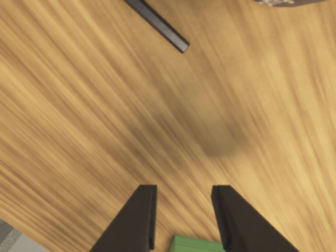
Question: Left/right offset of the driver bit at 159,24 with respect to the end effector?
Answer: It comes to 0.5 inches left.

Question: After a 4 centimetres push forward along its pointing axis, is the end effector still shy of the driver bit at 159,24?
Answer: no

